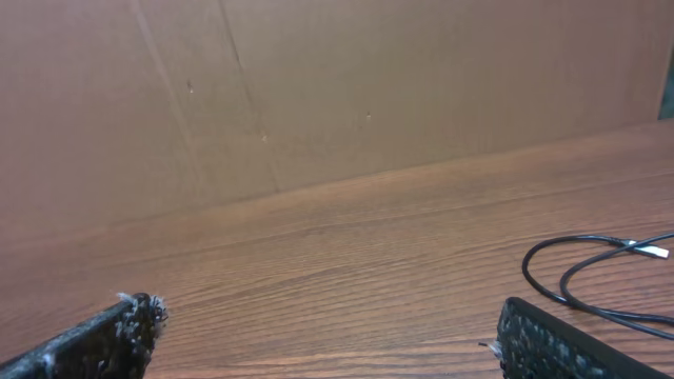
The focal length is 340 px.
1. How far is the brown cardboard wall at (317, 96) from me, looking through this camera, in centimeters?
59.3 centimeters
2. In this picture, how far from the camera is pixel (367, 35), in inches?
21.5 inches
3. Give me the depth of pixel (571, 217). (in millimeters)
395 millimeters
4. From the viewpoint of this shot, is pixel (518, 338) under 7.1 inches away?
yes
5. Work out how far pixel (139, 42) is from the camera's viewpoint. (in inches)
22.3 inches
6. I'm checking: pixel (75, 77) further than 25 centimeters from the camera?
yes
